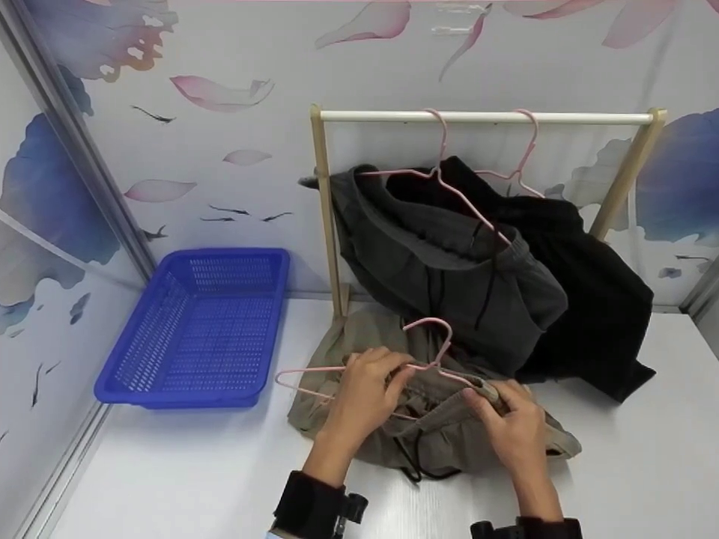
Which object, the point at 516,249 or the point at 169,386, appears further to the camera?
the point at 169,386

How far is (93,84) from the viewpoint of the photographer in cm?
65.1

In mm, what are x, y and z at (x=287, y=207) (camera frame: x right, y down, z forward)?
(-142, -123, 791)

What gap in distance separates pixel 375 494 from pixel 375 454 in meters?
0.056

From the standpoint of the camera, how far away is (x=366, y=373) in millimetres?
484

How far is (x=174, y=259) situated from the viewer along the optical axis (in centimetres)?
86.3

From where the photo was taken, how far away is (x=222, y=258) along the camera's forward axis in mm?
885

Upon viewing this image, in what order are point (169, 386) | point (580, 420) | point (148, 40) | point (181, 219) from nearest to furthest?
point (148, 40)
point (580, 420)
point (169, 386)
point (181, 219)

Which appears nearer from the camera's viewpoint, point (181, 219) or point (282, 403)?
point (282, 403)

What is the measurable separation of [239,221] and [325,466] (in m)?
0.541

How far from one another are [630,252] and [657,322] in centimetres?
17.1

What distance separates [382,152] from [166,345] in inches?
22.08

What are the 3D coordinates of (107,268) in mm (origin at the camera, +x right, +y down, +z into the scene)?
(-499, -1, 804)

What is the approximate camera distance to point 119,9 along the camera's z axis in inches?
22.51

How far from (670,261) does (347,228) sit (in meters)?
0.657

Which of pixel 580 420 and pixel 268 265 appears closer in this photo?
pixel 580 420

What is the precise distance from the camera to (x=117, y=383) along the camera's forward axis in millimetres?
664

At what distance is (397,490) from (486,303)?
31.7 centimetres

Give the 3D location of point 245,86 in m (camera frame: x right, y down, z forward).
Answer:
(-0.181, -0.291, 0.636)

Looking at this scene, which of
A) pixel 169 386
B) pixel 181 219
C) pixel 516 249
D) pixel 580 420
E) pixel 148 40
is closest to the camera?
pixel 516 249

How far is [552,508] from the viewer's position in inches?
16.96

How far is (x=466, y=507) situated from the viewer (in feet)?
1.886

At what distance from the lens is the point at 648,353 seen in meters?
0.753
